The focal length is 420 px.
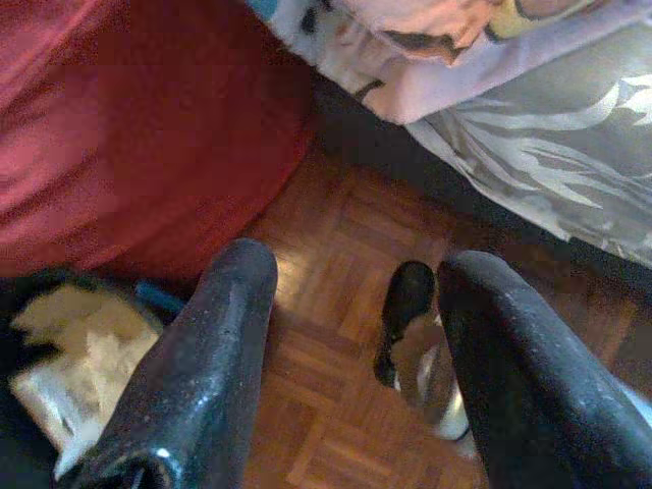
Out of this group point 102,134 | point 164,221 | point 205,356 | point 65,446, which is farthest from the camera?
point 65,446

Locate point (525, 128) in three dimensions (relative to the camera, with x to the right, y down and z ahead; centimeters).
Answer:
(15.1, -8.9, 31.0)

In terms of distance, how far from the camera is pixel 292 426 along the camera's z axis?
65.4cm

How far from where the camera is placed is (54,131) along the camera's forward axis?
253mm

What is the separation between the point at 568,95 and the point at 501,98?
44 mm

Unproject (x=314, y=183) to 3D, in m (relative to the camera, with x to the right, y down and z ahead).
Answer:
(-0.021, -0.098, 0.656)

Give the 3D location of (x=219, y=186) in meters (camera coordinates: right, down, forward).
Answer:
(-0.113, -0.061, 0.431)

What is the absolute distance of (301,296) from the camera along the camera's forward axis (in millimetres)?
658

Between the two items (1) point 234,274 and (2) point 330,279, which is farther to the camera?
(2) point 330,279

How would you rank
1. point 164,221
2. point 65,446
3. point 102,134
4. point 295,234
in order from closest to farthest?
point 102,134 → point 164,221 → point 65,446 → point 295,234

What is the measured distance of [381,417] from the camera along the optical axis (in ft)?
2.175

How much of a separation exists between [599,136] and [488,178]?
0.139 metres

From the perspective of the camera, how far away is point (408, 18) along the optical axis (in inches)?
8.33

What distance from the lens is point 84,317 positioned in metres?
0.452

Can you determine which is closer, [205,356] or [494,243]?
[205,356]

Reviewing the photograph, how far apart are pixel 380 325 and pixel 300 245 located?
7.24 inches

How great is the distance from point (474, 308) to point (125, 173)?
0.995ft

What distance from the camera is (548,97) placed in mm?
271

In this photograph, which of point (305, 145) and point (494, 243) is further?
point (494, 243)

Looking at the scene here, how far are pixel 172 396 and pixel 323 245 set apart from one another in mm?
604

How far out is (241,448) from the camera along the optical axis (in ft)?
0.226

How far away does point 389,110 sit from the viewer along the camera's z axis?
0.316 meters

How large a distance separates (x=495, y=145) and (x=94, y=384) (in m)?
0.478
